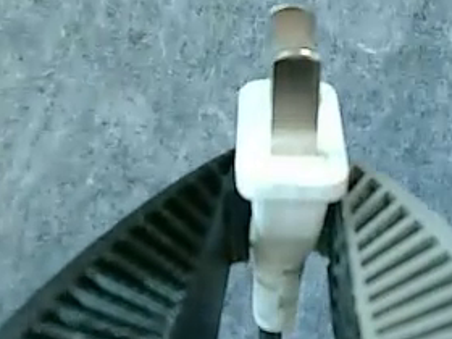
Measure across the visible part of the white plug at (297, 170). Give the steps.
Real span ≈ 1.6 cm
Endpoints: (236, 170), (347, 170)
Span in pixels = 347 - 236 = 111 px
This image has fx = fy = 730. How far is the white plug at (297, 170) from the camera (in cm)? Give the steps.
Depth = focal length · real span / span in pixels = 730 · 1.6 / 111 = 10.5 cm
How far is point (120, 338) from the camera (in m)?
0.088
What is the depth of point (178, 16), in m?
0.206
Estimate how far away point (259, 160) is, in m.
0.106
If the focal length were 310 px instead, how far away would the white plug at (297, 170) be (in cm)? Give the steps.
Depth = focal length · real span / span in pixels = 310 · 1.6 / 111 = 4.5 cm
